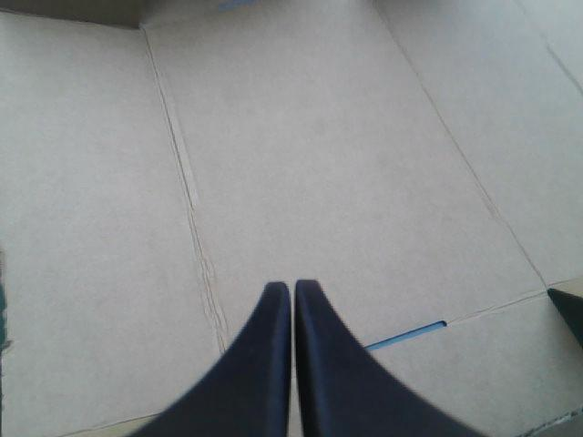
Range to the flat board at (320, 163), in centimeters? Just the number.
31.3
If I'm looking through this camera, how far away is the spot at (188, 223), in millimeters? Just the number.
283
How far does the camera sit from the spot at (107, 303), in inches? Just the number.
10.0
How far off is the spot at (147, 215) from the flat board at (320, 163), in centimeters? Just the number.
12.0
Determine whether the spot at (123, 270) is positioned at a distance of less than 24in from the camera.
yep
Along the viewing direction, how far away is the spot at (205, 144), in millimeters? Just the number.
314
